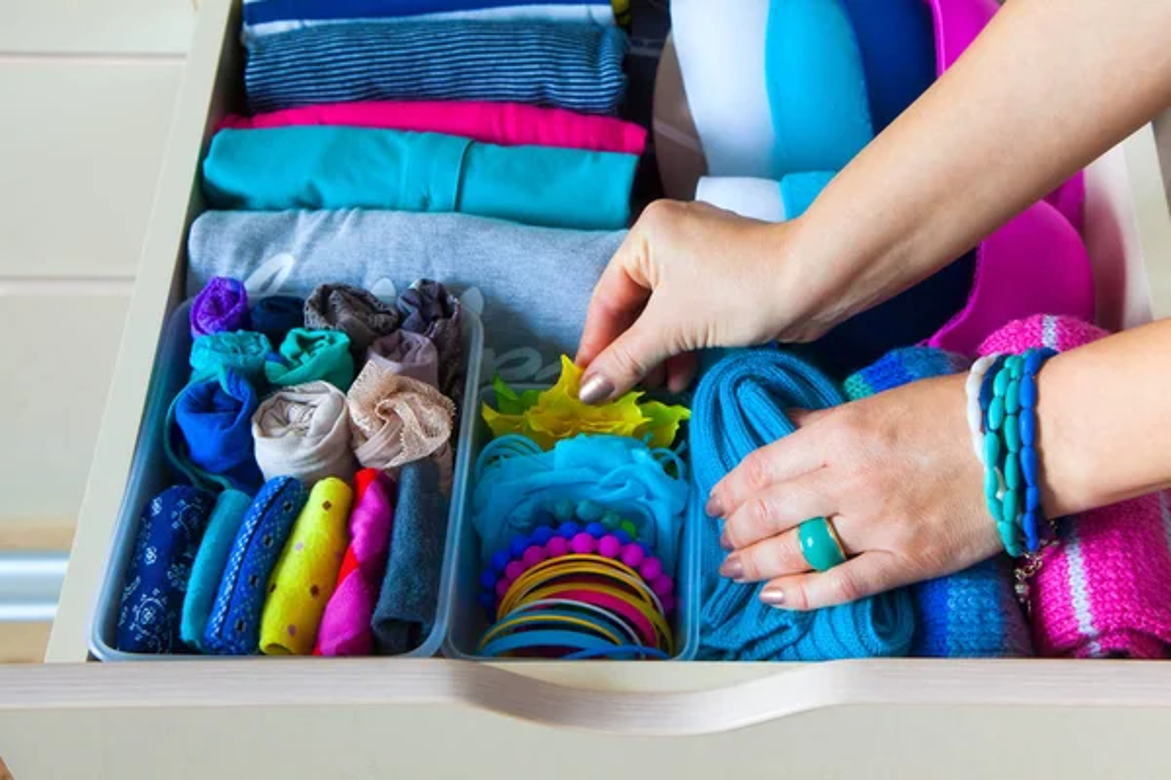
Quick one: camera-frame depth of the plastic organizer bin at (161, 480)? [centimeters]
The plastic organizer bin at (161, 480) sits 87.2 cm from the camera.

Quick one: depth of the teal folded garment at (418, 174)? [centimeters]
The teal folded garment at (418, 174) sits 97.2 cm from the camera.

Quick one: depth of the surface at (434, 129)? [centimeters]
The surface at (434, 129) sits 100.7 cm from the camera.

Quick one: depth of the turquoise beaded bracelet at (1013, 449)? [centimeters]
The turquoise beaded bracelet at (1013, 449) sits 77.8 cm from the camera.

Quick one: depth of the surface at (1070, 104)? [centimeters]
The surface at (1070, 104) sits 78.5 cm from the camera.

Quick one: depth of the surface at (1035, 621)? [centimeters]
The surface at (1035, 621) sits 81.8 cm from the camera.

